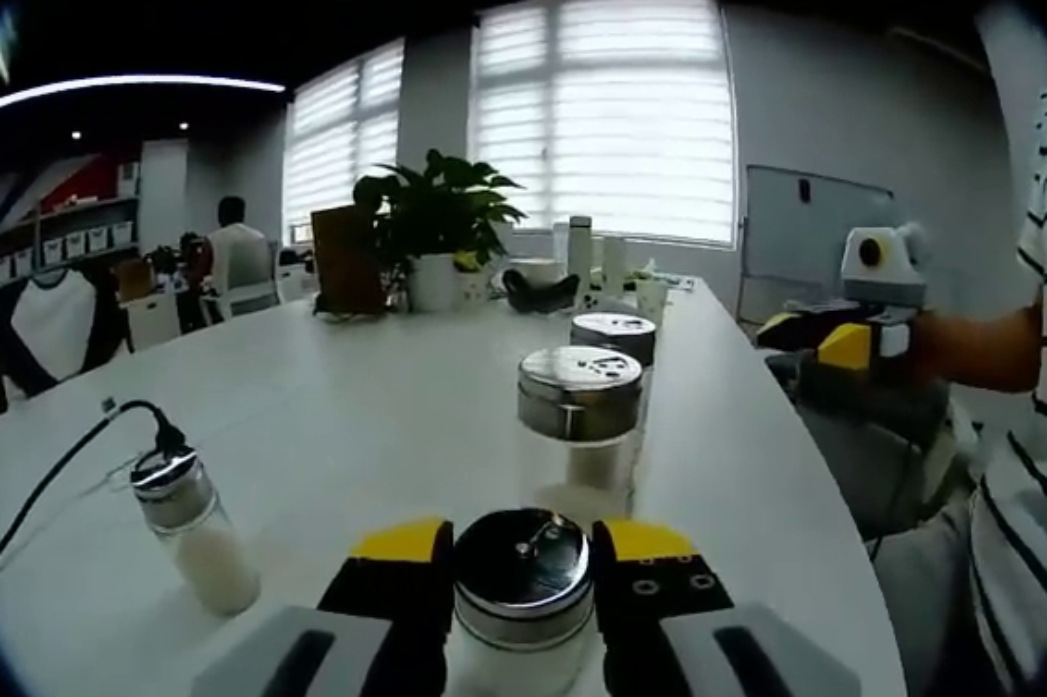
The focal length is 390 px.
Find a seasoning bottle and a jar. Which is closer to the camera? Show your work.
Seasoning bottle: at (520, 561), depth ≈ 10.0 cm
Jar: at (578, 389), depth ≈ 14.2 cm
Compare the depths: 10.0 < 14.2
Closer to the camera: seasoning bottle
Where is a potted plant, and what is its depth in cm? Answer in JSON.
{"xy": [437, 213], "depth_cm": 78.0}
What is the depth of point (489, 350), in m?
0.576
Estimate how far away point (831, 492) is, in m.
0.226
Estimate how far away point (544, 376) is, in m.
0.153
